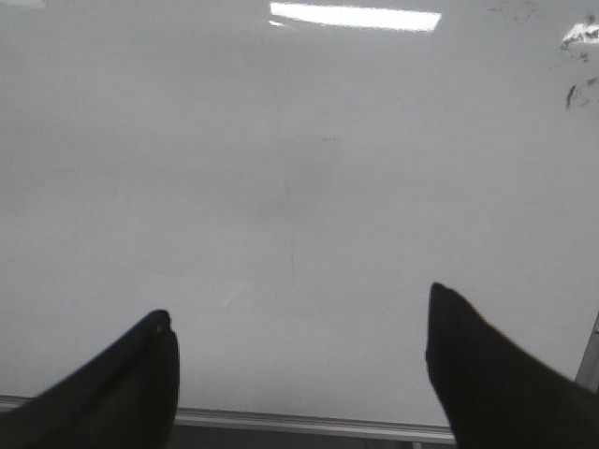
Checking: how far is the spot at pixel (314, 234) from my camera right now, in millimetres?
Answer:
Around 343 millimetres.
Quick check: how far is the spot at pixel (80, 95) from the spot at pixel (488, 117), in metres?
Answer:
About 0.273 metres, straight-line.
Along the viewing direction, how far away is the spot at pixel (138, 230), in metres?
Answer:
Roughly 0.347 metres from the viewpoint.
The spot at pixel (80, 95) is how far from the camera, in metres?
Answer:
The depth is 0.313 metres.
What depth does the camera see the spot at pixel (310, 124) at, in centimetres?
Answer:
About 31.4 centimetres.
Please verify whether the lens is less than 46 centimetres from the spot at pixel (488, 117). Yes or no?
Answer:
Yes.
